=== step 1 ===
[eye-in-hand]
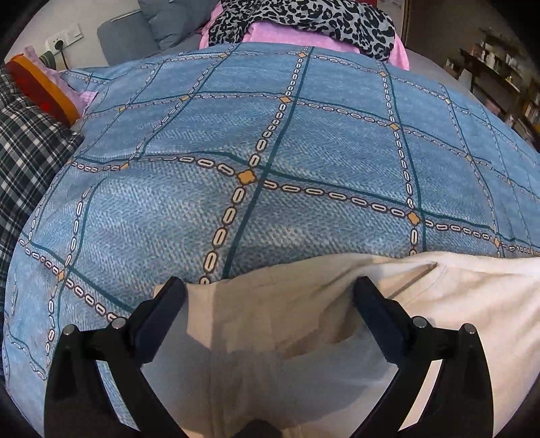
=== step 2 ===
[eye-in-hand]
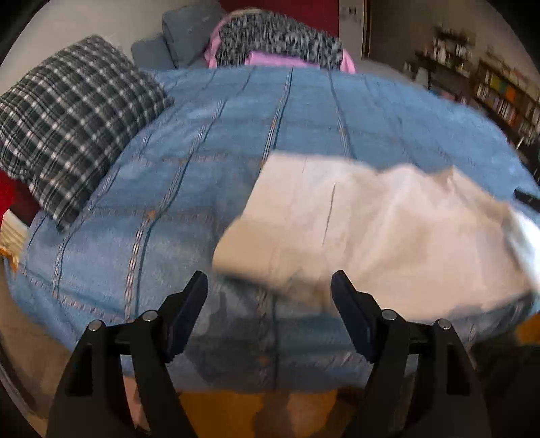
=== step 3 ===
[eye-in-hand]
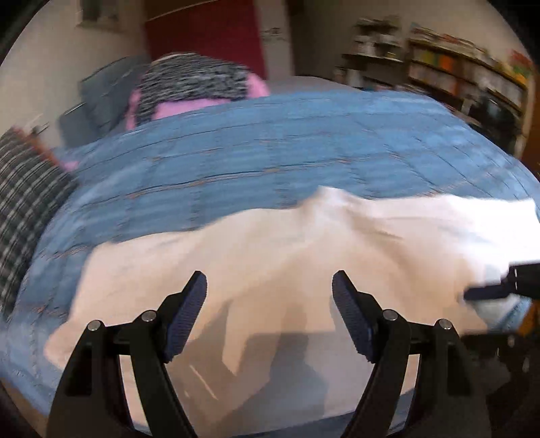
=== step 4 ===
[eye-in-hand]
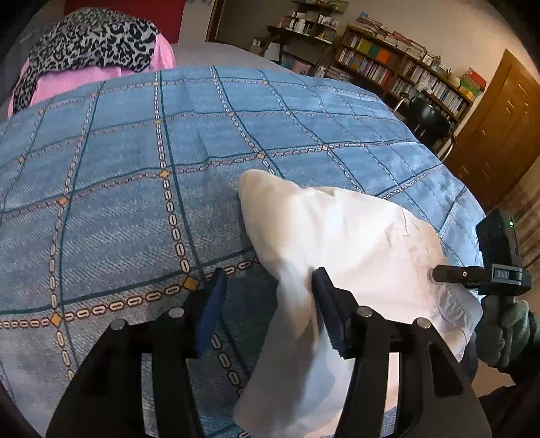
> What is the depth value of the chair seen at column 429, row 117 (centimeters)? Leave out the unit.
119.4
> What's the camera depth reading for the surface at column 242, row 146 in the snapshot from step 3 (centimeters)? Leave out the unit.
42.8
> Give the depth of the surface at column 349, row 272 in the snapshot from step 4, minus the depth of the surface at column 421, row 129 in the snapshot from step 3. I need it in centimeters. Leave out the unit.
-30.7
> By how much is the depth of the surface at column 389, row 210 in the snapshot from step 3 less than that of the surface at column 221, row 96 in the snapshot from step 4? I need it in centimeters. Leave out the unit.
11.2
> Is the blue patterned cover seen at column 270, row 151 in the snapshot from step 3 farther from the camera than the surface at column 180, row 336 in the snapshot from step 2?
Yes.
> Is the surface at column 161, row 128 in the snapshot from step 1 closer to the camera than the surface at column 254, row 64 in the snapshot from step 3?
Yes.
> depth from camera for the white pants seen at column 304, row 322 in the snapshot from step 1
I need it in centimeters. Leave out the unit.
9.9
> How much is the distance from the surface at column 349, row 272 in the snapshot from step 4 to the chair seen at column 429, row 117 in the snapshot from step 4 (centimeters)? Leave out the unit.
192.3
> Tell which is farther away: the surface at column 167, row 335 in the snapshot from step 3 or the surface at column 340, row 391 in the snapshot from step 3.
surface at column 340, row 391 in the snapshot from step 3
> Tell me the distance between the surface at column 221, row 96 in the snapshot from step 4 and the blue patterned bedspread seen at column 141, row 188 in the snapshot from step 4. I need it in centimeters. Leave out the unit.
26.3
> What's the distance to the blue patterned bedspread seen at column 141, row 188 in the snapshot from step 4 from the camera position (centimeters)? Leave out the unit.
18.5
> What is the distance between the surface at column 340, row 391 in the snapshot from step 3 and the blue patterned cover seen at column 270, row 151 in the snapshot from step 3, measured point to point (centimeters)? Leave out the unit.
39.4
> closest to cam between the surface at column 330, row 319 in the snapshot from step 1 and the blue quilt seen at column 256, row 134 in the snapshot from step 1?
surface at column 330, row 319 in the snapshot from step 1
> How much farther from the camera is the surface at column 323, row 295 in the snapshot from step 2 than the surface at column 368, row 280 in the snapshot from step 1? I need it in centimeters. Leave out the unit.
5.6
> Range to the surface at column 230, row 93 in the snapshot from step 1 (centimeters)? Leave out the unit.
21.3
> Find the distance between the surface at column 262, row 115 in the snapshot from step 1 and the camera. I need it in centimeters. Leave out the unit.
18.7
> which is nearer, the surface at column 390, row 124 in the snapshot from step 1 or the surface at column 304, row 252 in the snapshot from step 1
surface at column 304, row 252 in the snapshot from step 1
